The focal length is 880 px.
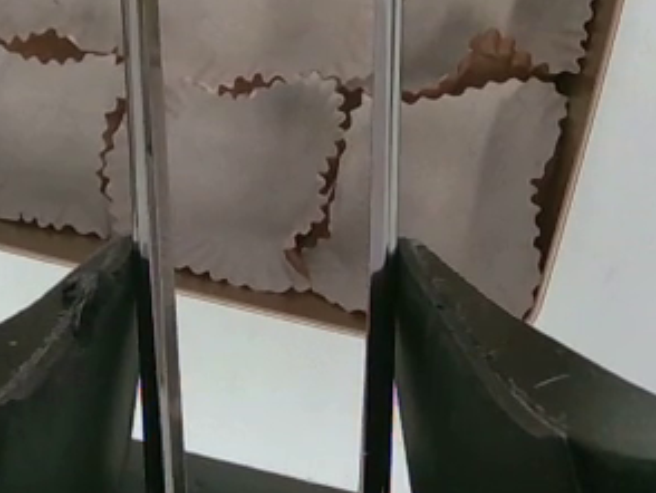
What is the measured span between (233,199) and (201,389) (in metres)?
0.074

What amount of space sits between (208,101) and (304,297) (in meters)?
0.065

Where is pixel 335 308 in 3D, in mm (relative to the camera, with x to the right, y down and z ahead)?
(2, 17, 252)

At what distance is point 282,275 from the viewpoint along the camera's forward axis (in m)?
0.257

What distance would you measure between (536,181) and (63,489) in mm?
175

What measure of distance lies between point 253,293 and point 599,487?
7.74 inches

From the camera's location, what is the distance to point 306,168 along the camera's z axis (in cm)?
25.6

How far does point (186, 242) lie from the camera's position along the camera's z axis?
26.2 centimetres

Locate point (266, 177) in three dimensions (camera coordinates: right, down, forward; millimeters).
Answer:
(-19, -21, 264)

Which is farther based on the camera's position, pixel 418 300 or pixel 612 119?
pixel 612 119

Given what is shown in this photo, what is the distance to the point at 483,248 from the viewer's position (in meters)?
0.260

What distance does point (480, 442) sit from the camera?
0.089 metres

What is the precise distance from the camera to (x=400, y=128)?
0.248m

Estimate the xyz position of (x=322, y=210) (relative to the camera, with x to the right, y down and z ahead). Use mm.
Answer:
(-2, -11, 255)

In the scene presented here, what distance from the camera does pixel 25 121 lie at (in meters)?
0.266

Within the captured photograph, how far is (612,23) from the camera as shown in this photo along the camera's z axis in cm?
21.9

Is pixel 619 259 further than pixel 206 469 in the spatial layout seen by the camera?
No

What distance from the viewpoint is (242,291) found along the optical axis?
0.821 feet

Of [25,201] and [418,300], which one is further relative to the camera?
[25,201]

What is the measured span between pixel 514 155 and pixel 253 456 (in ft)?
0.456

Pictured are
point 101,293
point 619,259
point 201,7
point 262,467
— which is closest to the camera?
point 101,293

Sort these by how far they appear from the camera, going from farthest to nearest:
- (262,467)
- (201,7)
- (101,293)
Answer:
(262,467), (201,7), (101,293)

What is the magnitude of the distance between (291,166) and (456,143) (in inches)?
1.91
